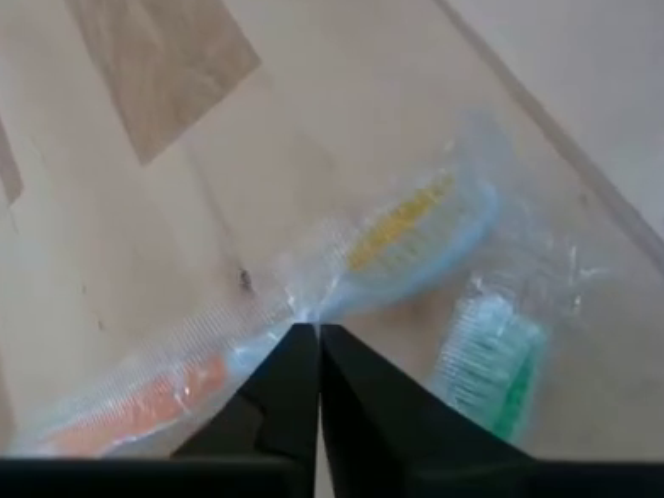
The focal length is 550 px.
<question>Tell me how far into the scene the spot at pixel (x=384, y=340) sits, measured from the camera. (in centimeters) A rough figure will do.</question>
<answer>12 centimeters.</answer>
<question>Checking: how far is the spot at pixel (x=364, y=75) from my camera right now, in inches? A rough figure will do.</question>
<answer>5 inches.</answer>
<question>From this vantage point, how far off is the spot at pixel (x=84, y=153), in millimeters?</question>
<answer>167 millimeters.</answer>
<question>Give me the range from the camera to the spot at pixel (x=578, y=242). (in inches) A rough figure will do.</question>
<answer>4 inches.</answer>
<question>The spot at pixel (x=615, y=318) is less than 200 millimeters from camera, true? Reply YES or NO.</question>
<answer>YES.</answer>
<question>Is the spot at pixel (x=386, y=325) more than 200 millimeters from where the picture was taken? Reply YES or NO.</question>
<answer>NO.</answer>
